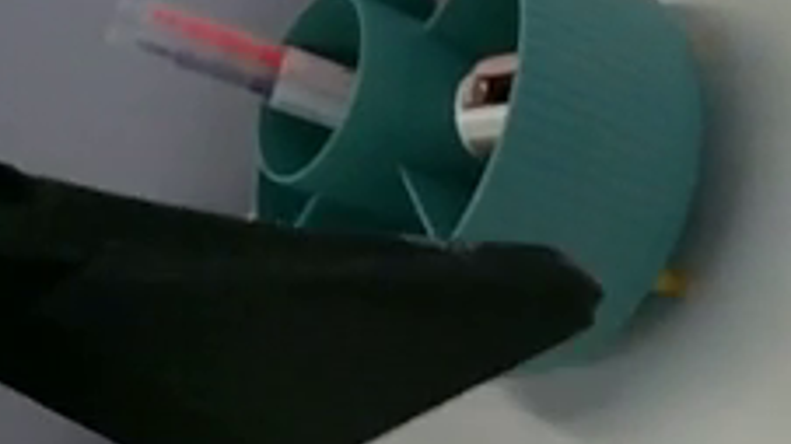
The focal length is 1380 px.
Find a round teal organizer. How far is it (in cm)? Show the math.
Position in the image: (593, 169)
Opposite edges: (300, 18), (685, 225)
Size in the image = √((685 − 300)² + (225 − 18)²) = 437 px
Real size ≈ 13.9 cm
Depth = focal length × real size ÷ size in the image = 1380 × 13.9 ÷ 437 = 43.9 cm
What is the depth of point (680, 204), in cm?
42.9
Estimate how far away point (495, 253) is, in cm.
19.6
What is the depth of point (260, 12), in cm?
72.0
